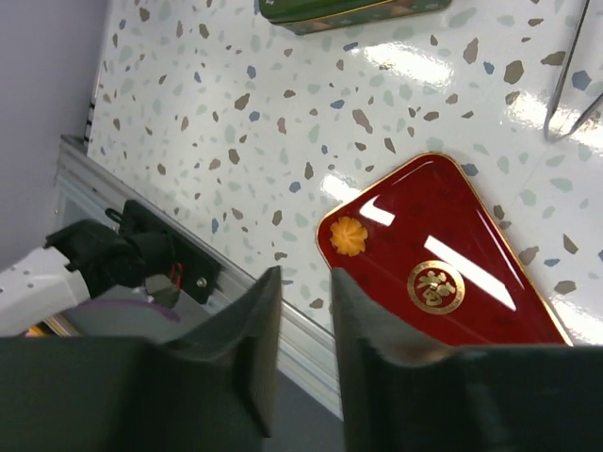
How far back is point (39,223) relative to point (293,323), as seen by the camera? Reply in plain English. -> The range offset of point (39,223) beyond point (293,323) is 0.21 metres.
Point (293,323) is how far from point (121,274)? Reply in plain English. -> The real-world distance between point (121,274) and point (293,323) is approximately 0.22 metres.
Depth comparison between point (150,143) and point (364,282): which is farther? Reply in plain English. -> Seen from the camera, of point (150,143) and point (364,282) the further one is point (150,143).
closer to camera: point (75,18) or point (121,274)? Reply in plain English. -> Weighing point (75,18) against point (121,274) for camera distance, the nearer is point (121,274).
Distance, point (39,223) to point (75,18)? Reply in plain English. -> Point (39,223) and point (75,18) sit about 0.36 metres from each other.
